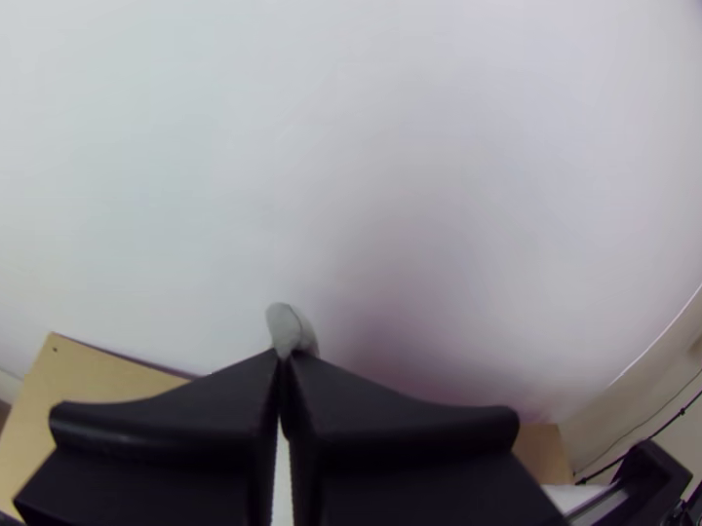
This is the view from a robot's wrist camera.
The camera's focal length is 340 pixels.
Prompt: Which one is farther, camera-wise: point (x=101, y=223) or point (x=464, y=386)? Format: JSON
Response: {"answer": "point (x=464, y=386)"}

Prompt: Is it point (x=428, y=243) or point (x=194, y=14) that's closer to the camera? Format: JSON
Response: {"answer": "point (x=194, y=14)"}

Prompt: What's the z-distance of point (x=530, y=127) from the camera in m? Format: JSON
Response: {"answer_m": 0.262}

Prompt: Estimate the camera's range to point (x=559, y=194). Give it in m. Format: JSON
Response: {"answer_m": 0.312}

